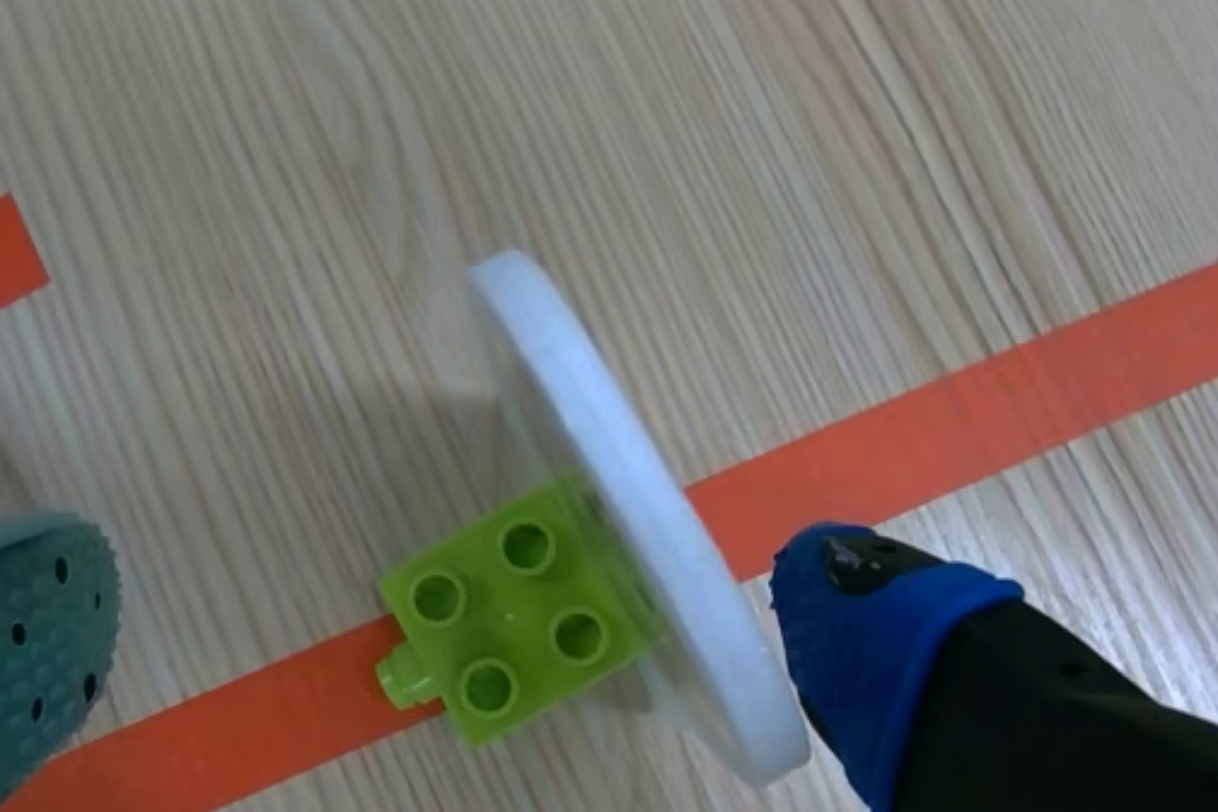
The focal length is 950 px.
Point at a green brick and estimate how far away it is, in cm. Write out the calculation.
Pixel: (528, 607)
Opposite edges: (457, 536), (552, 701)
Size in pixels = sqrt((552 - 457)^2 + (701 - 536)^2) = 190 px
Physical size ≈ 3.2 cm
Distance from the camera = focal length * physical size / size in pixels = 950 * 3.2 / 190 = 16.0 cm
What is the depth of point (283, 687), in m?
0.17
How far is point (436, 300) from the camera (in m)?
0.18
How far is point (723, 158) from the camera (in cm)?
18.5
